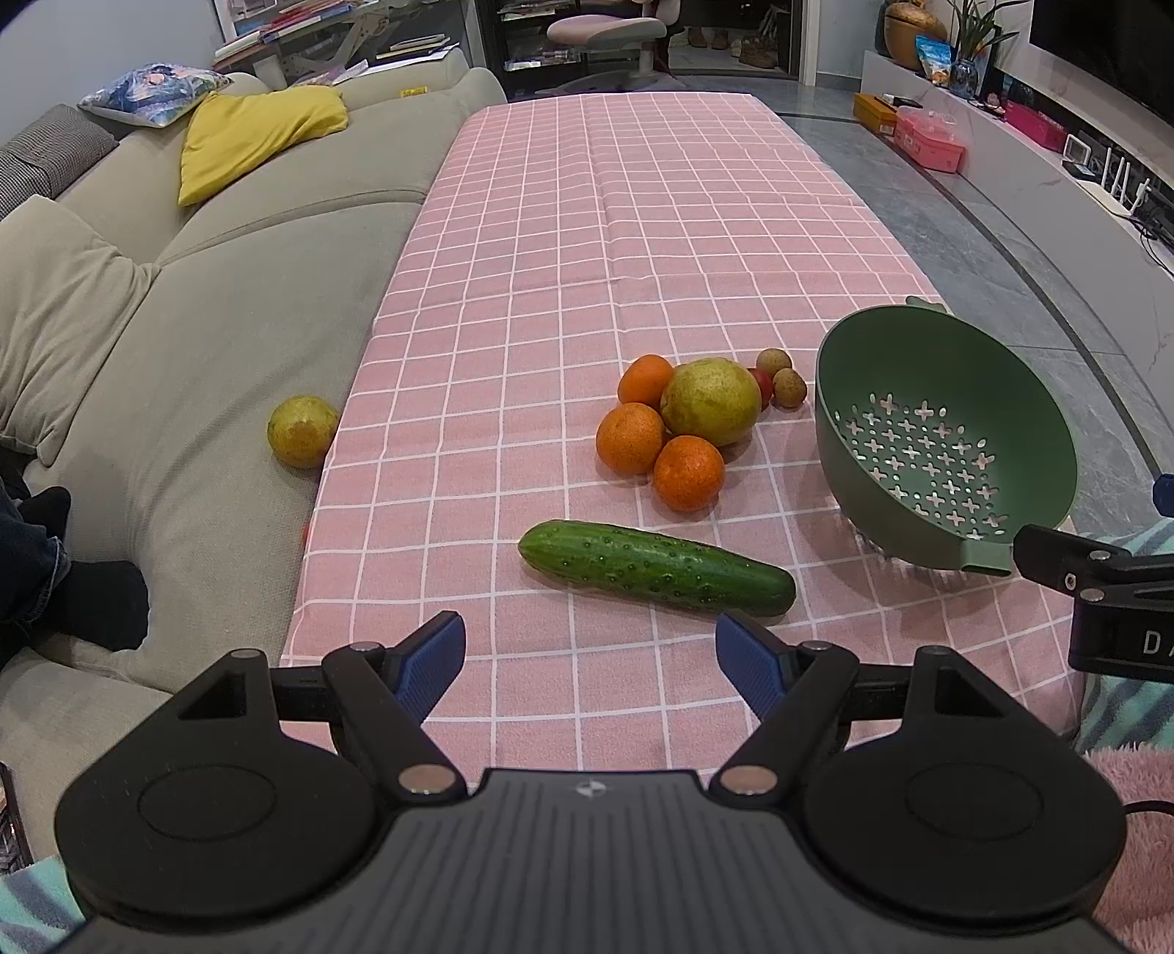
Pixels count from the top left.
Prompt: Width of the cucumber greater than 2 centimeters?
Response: yep

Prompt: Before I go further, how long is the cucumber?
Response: ~16.0 centimeters

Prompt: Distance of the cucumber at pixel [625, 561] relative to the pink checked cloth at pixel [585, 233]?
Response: ~41.8 centimeters

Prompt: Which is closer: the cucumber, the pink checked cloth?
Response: the cucumber

